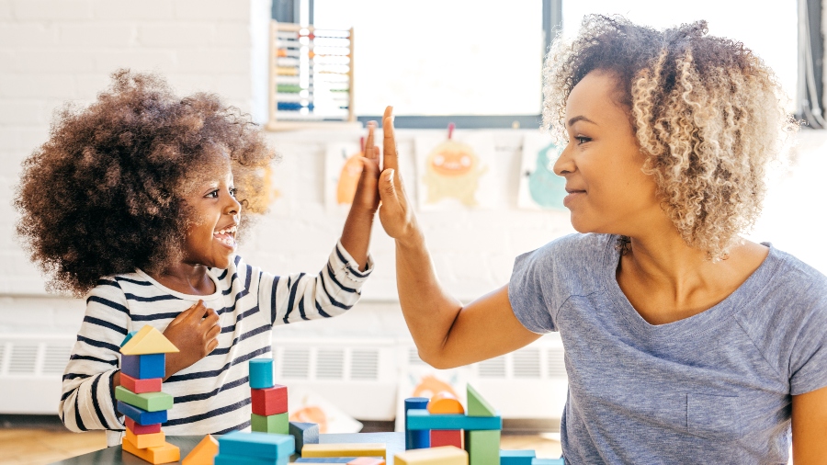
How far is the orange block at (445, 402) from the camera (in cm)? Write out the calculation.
Edge pixels: (427, 409), (464, 409)
Physical size ≈ 3.5 cm
Apparent size = 464 − 427 = 37 px
Focal length ≈ 710 px
Distance = focal length × physical size ÷ apparent size = 710 × 3.5 ÷ 37 = 67.2 cm
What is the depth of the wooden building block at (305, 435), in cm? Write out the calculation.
Edge pixels: (299, 421), (299, 453)
Physical size ≈ 3.5 cm
Apparent size = 453 − 421 = 32 px
Distance = focal length × physical size ÷ apparent size = 710 × 3.5 ÷ 32 = 77.7 cm
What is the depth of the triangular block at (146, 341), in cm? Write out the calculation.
Edge pixels: (119, 351), (177, 348)
Physical size ≈ 6.5 cm
Apparent size = √((177 − 119)² + (351 − 348)²) = 58 px
Distance = focal length × physical size ÷ apparent size = 710 × 6.5 ÷ 58 = 79.6 cm
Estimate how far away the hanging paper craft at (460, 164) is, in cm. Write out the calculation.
Edge pixels: (454, 129), (454, 208)
Physical size ≈ 26.7 cm
Apparent size = 208 − 129 = 79 px
Distance = focal length × physical size ÷ apparent size = 710 × 26.7 ÷ 79 = 240.0 cm
